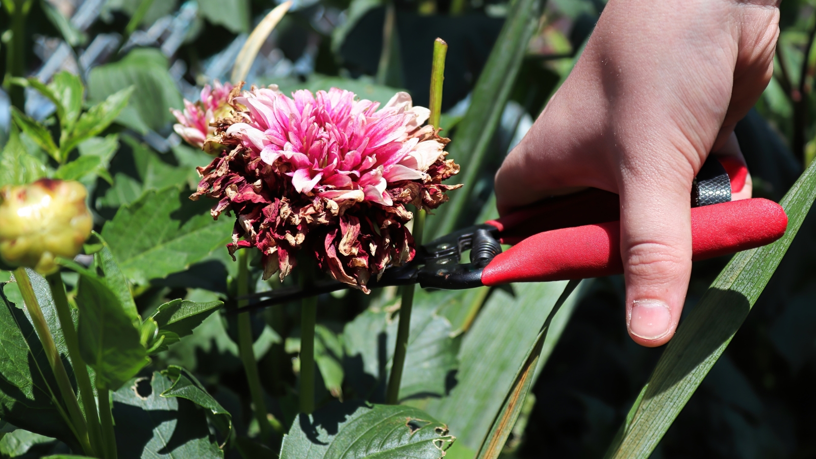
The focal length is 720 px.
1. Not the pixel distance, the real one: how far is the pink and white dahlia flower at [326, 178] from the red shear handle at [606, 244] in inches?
3.7
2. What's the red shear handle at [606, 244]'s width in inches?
0.6
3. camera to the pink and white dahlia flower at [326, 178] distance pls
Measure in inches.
9.1
